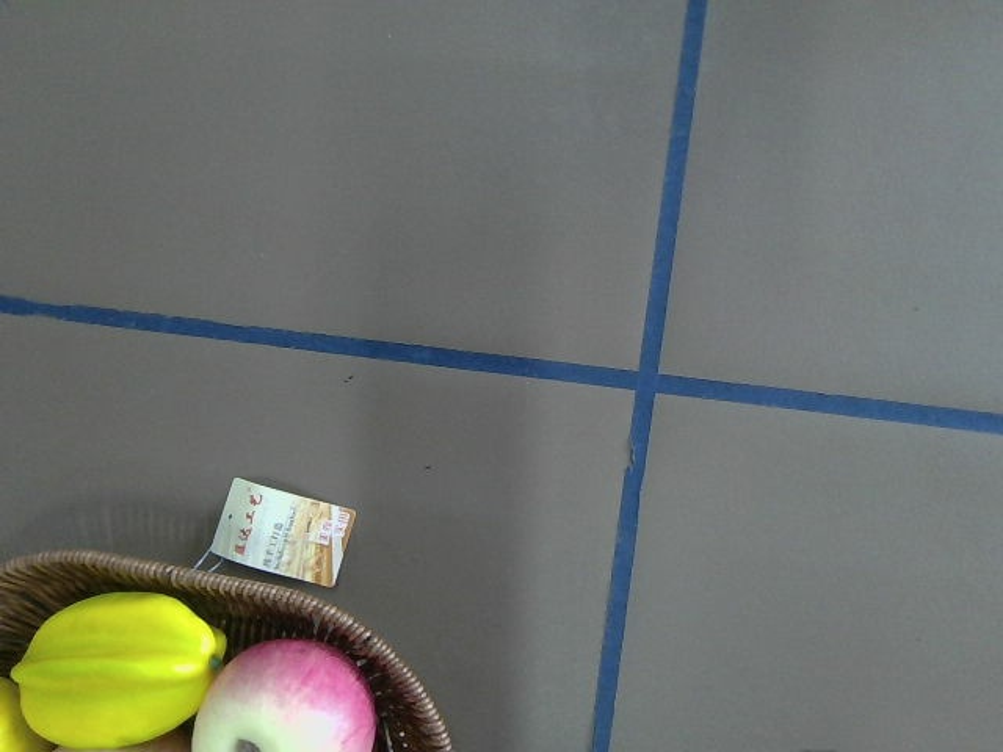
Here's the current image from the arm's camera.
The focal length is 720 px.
The paper tag has a width of 42 millimeters.
Lengthwise, the paper tag comes in at around 70 millimeters.
The camera is separated from the basket by 371 millimeters.
